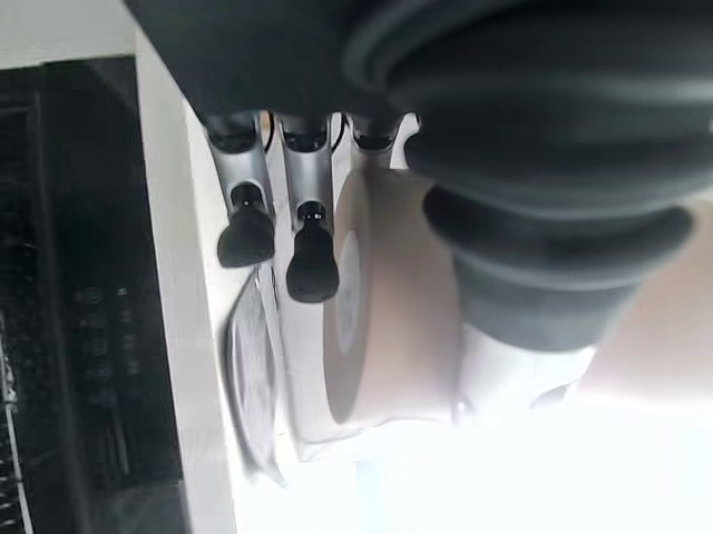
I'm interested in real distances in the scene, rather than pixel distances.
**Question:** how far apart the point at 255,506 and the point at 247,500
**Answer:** About 2.5 cm

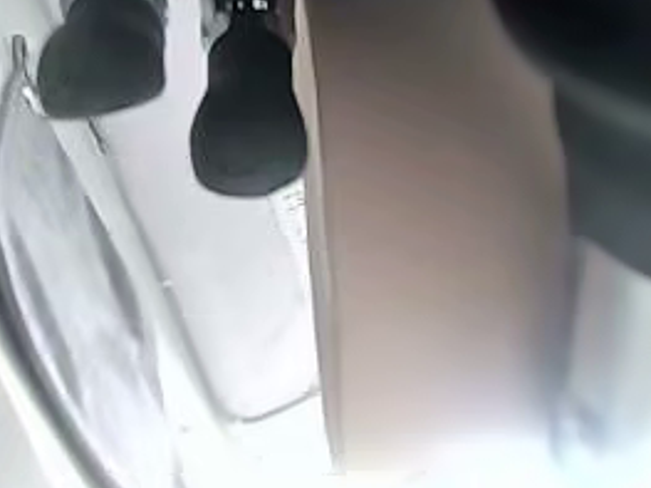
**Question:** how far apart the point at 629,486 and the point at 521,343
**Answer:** About 2.0 cm

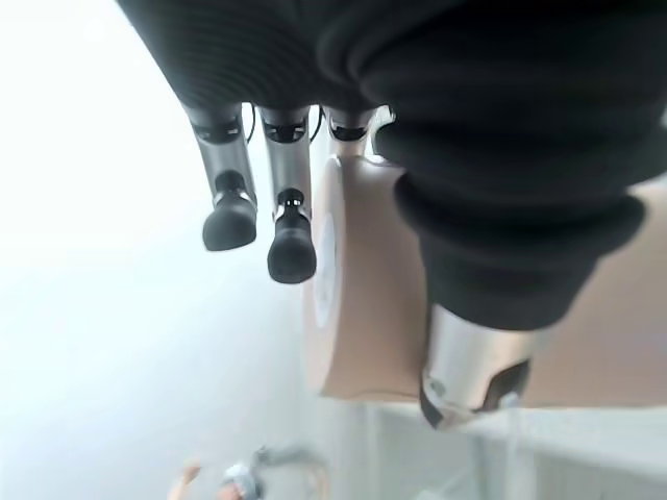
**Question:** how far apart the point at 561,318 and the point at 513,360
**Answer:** About 1.4 cm

